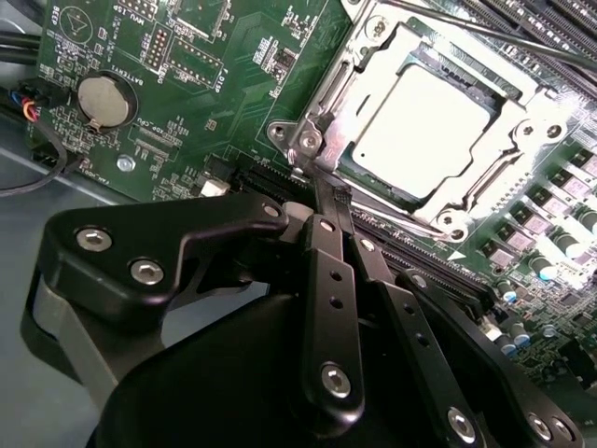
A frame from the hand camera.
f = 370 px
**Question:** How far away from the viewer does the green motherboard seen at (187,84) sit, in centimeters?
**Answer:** The green motherboard seen at (187,84) sits about 14.5 cm away.

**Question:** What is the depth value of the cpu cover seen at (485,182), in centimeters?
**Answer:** Approximately 15.3 cm.

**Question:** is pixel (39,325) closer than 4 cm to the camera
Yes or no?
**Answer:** No

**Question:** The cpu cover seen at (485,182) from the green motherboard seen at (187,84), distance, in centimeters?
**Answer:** Roughly 12.8 cm in a straight line.

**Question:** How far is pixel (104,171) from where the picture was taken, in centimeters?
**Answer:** Somewhere near 16.6 cm.

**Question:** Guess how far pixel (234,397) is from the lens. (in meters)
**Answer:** 0.061 m.

